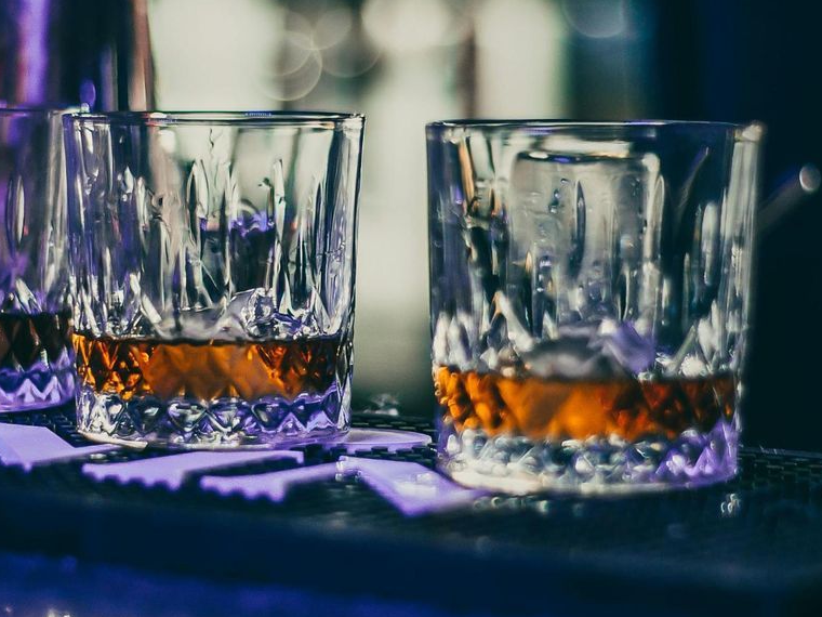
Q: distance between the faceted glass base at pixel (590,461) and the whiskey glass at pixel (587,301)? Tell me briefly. Roughly 0.042 m in a straight line.
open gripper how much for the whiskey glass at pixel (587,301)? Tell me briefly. Maybe 0.082 m.
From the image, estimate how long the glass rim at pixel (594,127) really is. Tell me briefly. Probably 0.088 m.
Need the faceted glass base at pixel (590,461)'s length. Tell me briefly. 0.079 m or so.
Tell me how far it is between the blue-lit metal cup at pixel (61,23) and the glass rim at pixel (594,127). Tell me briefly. Estimated: 0.312 m.
